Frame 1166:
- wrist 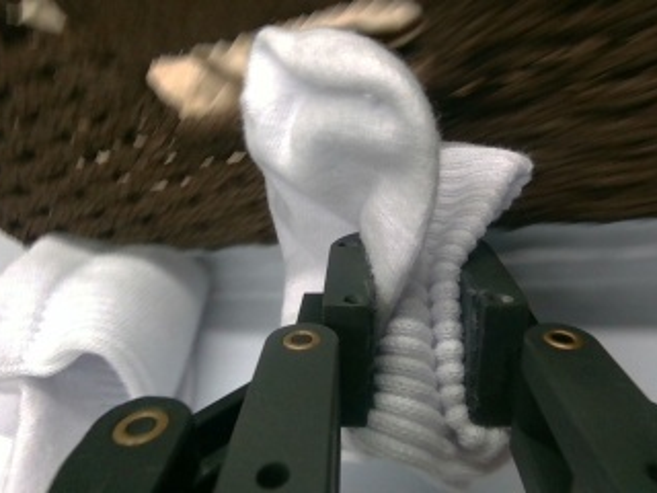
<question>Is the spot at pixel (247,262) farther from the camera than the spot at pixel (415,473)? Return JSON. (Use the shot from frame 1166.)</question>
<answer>{"answer": true}</answer>
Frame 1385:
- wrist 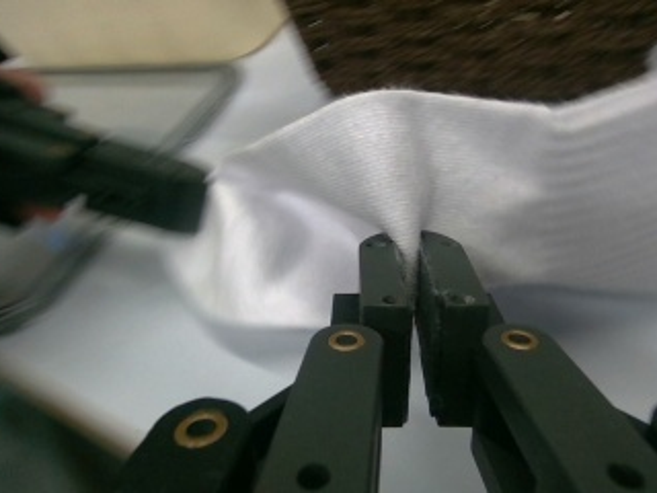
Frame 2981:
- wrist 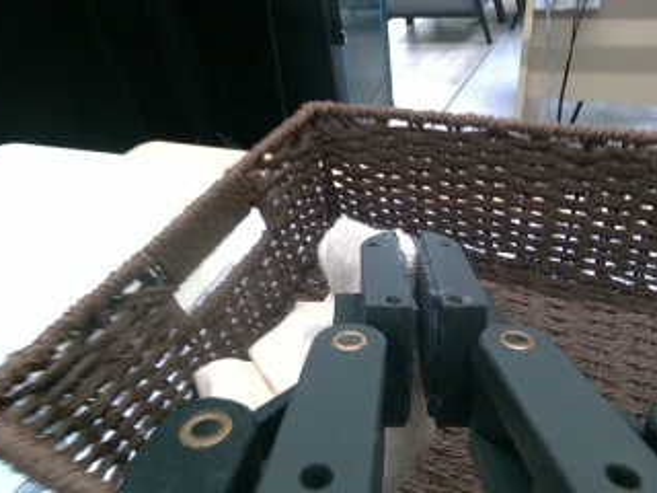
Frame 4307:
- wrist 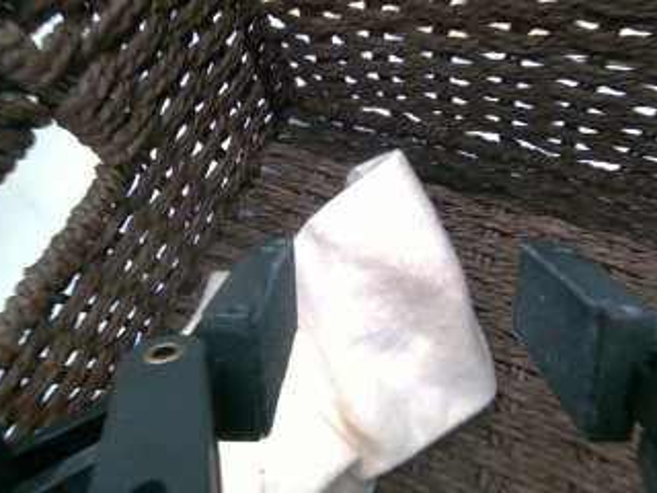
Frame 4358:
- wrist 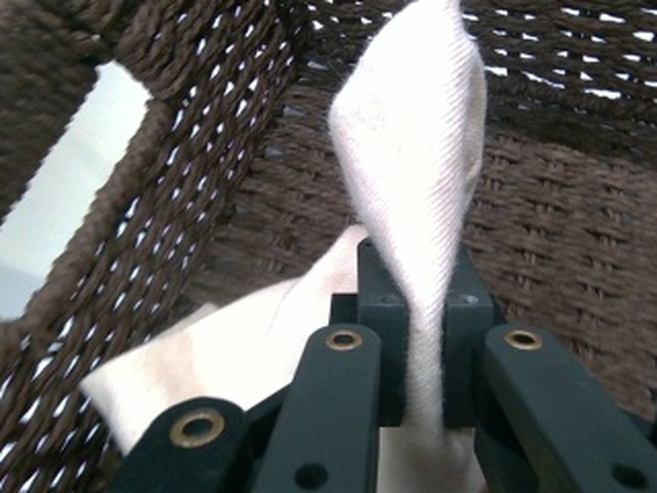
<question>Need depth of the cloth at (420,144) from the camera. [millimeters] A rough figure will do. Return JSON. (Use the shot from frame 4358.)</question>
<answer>{"answer_mm": 82}</answer>
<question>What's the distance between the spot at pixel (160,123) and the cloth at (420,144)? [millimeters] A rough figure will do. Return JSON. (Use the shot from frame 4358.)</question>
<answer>{"answer_mm": 106}</answer>
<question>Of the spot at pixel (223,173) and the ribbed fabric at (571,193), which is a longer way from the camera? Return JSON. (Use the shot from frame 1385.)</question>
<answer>{"answer": "spot at pixel (223,173)"}</answer>
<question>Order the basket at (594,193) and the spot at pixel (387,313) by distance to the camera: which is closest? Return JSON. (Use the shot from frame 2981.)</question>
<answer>{"answer": "spot at pixel (387,313)"}</answer>
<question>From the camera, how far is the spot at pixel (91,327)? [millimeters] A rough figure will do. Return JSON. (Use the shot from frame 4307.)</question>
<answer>{"answer_mm": 148}</answer>
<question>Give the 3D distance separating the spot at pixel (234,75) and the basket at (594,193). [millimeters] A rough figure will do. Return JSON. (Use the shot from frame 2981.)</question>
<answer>{"answer_mm": 1398}</answer>
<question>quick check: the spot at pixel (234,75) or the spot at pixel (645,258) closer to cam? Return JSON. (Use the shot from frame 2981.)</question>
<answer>{"answer": "spot at pixel (645,258)"}</answer>
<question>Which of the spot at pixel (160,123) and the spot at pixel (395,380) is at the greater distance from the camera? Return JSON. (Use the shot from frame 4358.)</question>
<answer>{"answer": "spot at pixel (160,123)"}</answer>
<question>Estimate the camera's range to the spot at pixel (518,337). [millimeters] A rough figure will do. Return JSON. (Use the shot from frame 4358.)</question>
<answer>{"answer_mm": 74}</answer>
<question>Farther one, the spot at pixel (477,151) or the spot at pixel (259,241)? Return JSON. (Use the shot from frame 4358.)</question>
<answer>{"answer": "spot at pixel (259,241)"}</answer>
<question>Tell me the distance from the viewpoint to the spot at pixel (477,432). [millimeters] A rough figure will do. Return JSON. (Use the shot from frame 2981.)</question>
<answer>{"answer_mm": 73}</answer>
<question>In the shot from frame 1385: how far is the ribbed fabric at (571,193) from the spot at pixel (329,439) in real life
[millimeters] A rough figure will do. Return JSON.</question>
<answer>{"answer_mm": 89}</answer>
